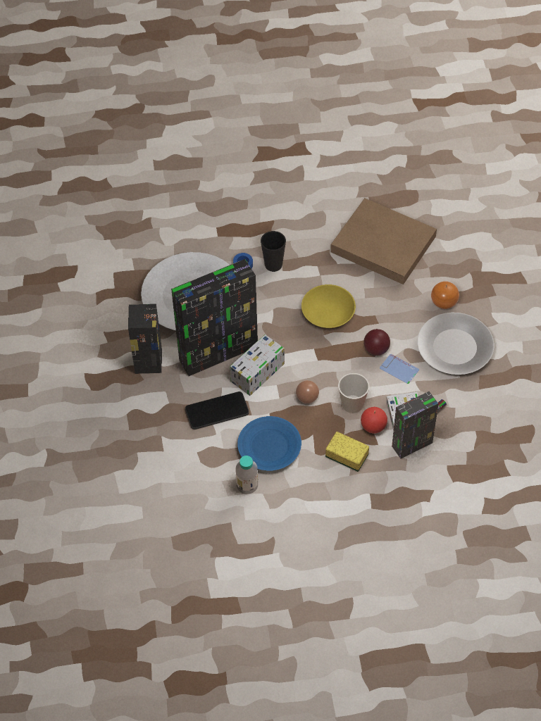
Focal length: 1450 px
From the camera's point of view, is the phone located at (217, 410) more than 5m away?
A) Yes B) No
B
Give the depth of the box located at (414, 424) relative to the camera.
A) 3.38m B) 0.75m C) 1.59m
A
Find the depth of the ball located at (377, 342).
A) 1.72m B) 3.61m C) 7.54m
B
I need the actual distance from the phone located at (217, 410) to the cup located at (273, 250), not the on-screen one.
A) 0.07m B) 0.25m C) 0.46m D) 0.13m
C
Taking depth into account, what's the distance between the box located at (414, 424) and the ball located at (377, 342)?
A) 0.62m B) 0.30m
B
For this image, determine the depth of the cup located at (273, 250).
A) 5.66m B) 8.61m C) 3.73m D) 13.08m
C
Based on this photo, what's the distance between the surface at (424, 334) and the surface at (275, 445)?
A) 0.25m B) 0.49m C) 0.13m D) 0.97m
B
